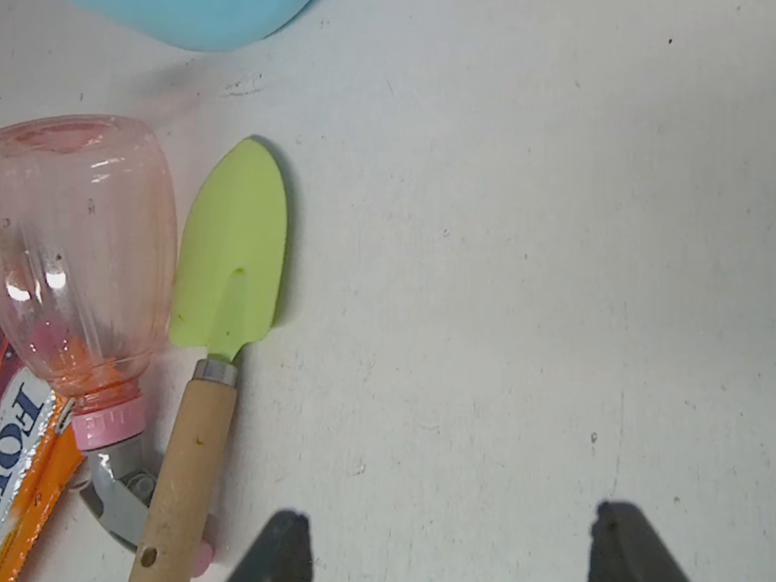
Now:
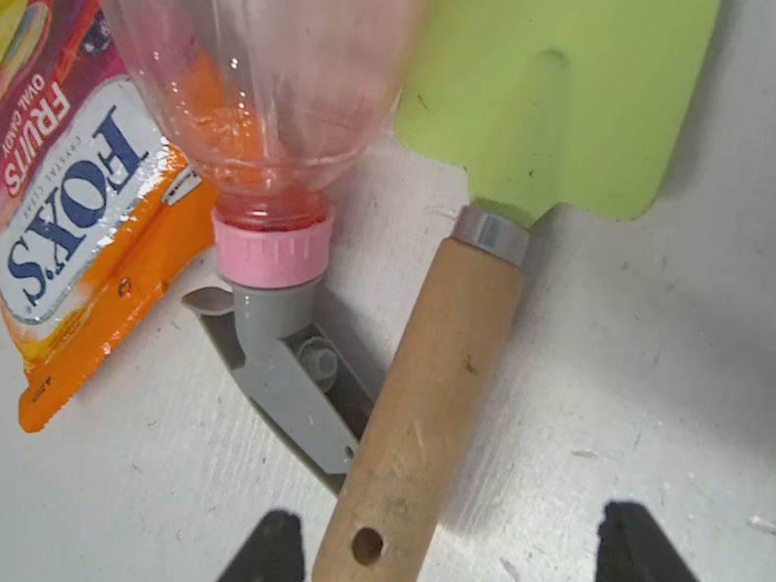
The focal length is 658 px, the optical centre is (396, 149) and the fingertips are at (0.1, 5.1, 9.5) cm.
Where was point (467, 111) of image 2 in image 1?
[201, 314]
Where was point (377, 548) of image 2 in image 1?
[154, 556]
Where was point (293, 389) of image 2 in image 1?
[129, 510]
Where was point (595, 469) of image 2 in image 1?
[285, 485]
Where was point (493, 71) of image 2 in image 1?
[211, 289]
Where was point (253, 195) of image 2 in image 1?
[88, 390]
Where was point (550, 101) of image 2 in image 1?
[237, 294]
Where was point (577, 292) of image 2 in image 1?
[263, 390]
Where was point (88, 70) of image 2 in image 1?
[8, 368]
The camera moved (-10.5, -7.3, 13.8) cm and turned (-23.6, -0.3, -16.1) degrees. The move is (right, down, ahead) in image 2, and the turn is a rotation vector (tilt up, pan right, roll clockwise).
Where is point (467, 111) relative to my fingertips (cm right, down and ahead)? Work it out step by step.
Same point in image 1: (201, 314)
Lens distortion: small
Without the rotation = (201, 314) rotated by (23.6, 0.3, 16.1) degrees = (205, -18)
Disparity in x = 205 − 467 = -262 px
Pixels from centre = 205 − 396 = -191 px
Depth = (focal length × move right − pixels from centre × move ahead) / disparity = (658 × (-10.5) − (-191) × 13.8) / (-262) = (-6909 − (-2635.8)) / (-262) = -4273.2 / (-262) = 16.3 cm
Right of the camera = (x − centre x) × depth / focal length = (467 − 396) × 16.3 / 658 = 1.8 cm
Down from the camera = (y − centre y) × depth / focal length = (111 − 149) × 16.3 / 658 = -0.9 cm
From the fingertips = (right, down, depth) − fingertips = (1.8, -0.9, 16.3) − (0.1, 5.1, 9.5) = (1.7, -6.0, 6.8) cm
Would the fingertips close on that exact spot? no
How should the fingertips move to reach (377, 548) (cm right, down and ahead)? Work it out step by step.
Same point in image 1: (154, 556)
Lens distortion: small
Without the rotation = (154, 556) rotated by (23.6, 0.3, 16.1) degrees = (132, 177)
Disparity in y = 177 − 548 = -371 px
Pixels from centre = 177 − 149 = 28 px
Depth = (focal length × move down − pixels from centre × move ahead) / disparity = (658 × (-7.3) − 28 × 13.8) / (-371) = (-4803.4 − 386.4) / (-371) = -5189.8 / (-371) = 14.0 cm
Right of the camera ≈ -0.5 cm
Down from the camera ≈ 7.9 cm
From the fingertips = (right, down, depth) − fingertips = (-0.5, 7.9, 14.0) − (0.1, 5.1, 9.5) = (-0.6, 2.8, 4.5) cm
Would the fingertips close on that exact spot? no
